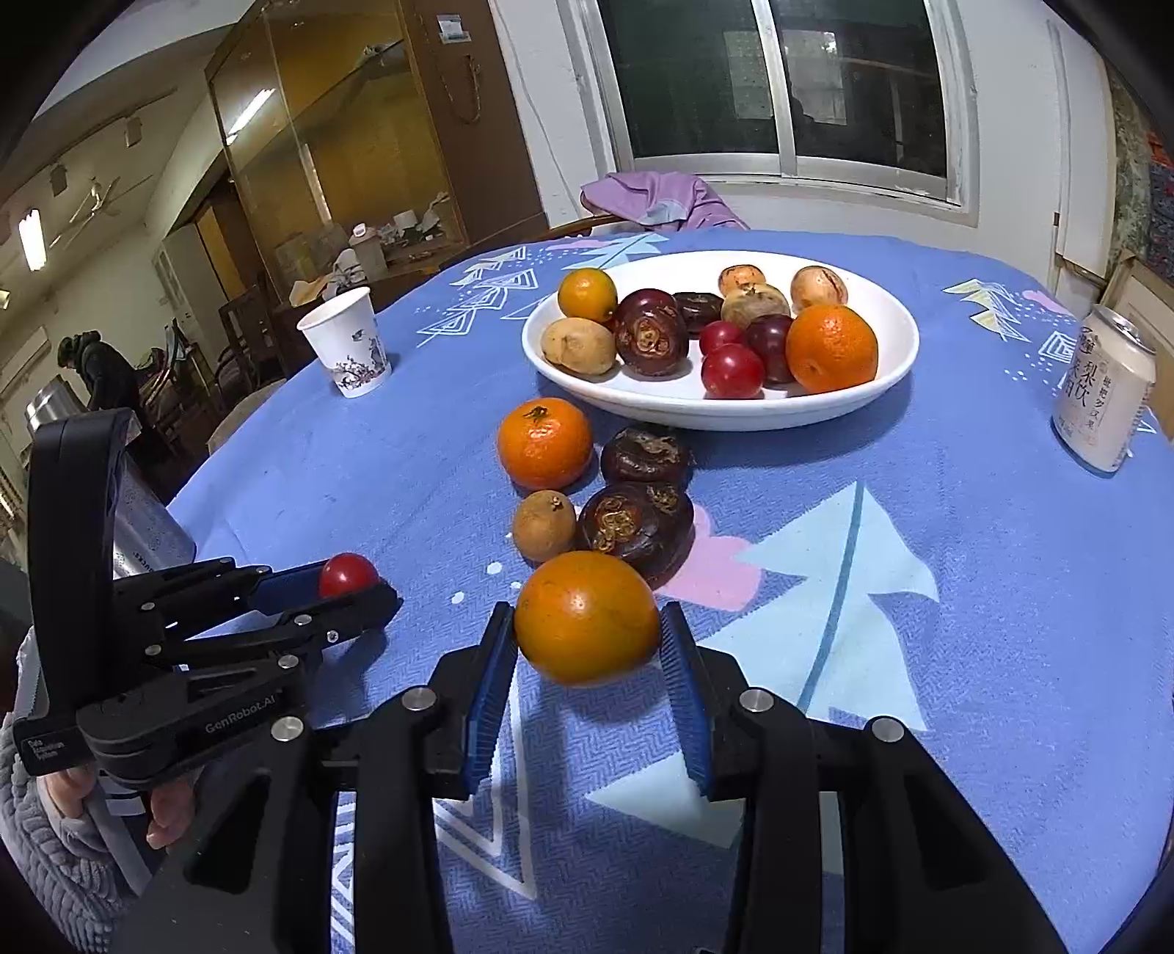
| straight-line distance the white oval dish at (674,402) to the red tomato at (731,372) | 4.5 cm |
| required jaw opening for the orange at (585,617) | 3.6 cm |
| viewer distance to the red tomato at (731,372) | 20.6 cm |
